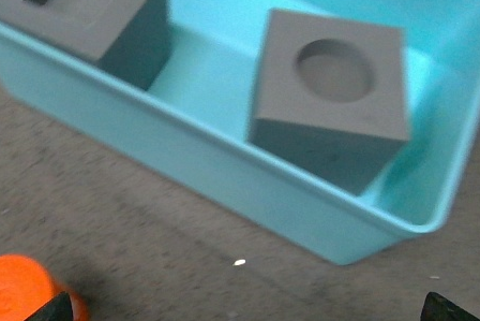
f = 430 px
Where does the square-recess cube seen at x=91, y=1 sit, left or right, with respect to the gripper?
left
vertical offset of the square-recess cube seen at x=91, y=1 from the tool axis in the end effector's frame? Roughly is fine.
up: 5 cm
